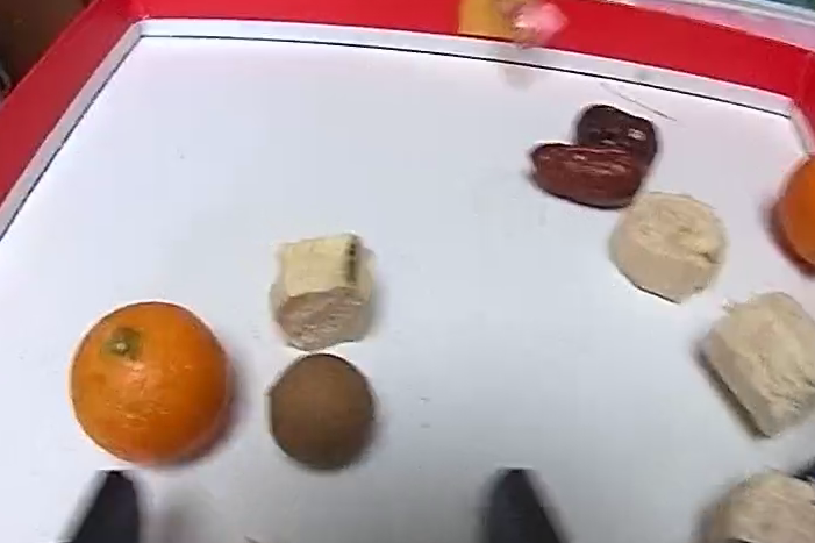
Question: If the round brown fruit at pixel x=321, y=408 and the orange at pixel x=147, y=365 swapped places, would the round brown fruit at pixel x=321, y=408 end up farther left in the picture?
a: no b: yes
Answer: b

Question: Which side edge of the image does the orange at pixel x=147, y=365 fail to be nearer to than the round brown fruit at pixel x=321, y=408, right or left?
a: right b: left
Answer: a

